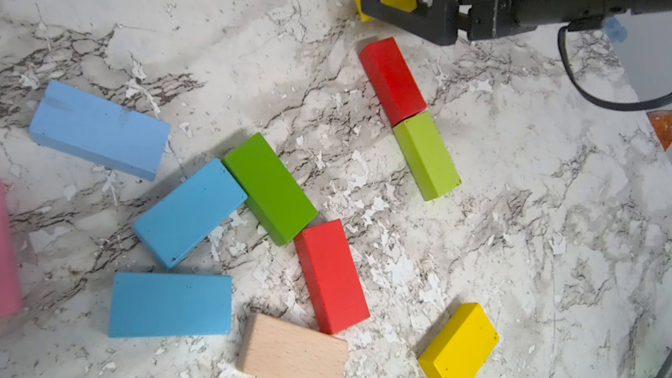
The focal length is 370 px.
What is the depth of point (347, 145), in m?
0.27
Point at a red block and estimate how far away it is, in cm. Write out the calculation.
Position in the image: (323, 248)
Edges: (308, 285), (356, 270)
Size in pixels = √((356 - 308)² + (285 - 270)²) = 50 px
Physical size ≈ 3.2 cm
Distance = focal length · physical size / size in pixels = 370 · 3.2 / 50 = 23.7 cm
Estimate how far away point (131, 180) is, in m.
0.20
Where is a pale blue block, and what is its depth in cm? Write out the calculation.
Position in the image: (81, 125)
Edges: (89, 160), (110, 101)
Size in pixels = √((110 - 89)² + (160 - 101)²) = 63 px
Physical size ≈ 3.0 cm
Distance = focal length · physical size / size in pixels = 370 · 3.0 / 63 = 17.6 cm
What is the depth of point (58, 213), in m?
0.19
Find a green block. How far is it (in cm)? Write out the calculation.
Position in the image: (278, 202)
Edges: (238, 146), (298, 231)
Size in pixels = √((298 - 238)² + (231 - 146)²) = 104 px
Physical size ≈ 5.9 cm
Distance = focal length · physical size / size in pixels = 370 · 5.9 / 104 = 21.0 cm
